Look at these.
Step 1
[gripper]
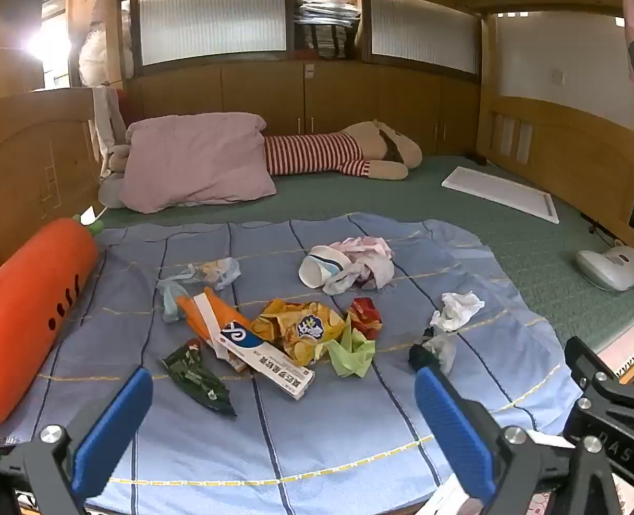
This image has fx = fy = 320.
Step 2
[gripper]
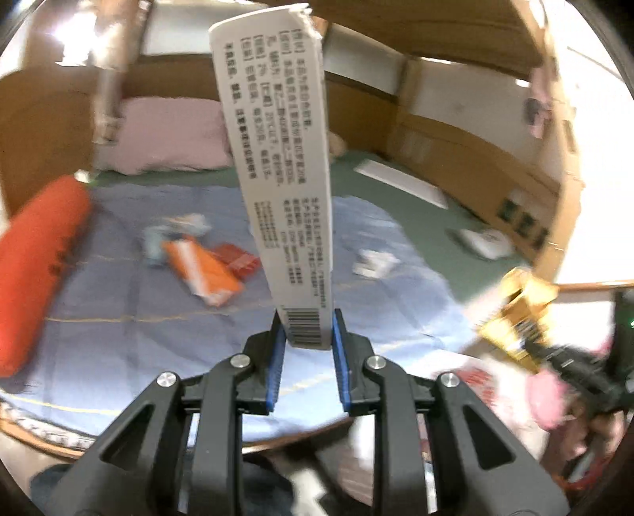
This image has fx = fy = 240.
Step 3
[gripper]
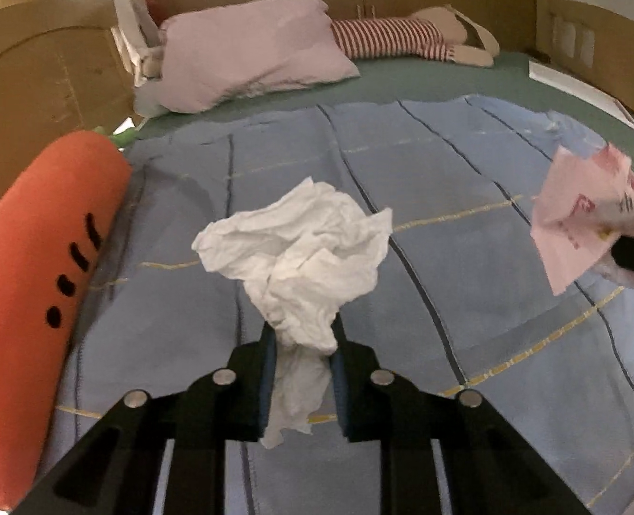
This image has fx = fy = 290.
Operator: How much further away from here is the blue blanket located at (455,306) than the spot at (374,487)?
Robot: around 7.6 cm
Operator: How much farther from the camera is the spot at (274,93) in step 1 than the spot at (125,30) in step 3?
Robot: 80.8 cm
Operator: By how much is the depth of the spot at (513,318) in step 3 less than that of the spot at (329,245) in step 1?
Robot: 48.0 cm
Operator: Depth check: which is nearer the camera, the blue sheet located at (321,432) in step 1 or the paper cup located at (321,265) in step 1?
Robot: the blue sheet
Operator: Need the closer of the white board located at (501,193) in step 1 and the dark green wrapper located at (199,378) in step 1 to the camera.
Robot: the dark green wrapper
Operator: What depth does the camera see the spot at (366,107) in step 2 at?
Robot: around 150.9 cm
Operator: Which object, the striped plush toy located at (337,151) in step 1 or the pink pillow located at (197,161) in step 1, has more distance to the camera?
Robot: the striped plush toy
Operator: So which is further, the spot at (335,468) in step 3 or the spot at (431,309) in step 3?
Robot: the spot at (431,309) in step 3
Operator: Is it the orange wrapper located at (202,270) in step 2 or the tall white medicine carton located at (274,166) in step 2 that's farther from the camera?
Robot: the orange wrapper
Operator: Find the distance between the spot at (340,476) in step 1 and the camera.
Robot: around 28.0 cm
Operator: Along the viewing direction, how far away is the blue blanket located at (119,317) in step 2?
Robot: around 29.8 cm
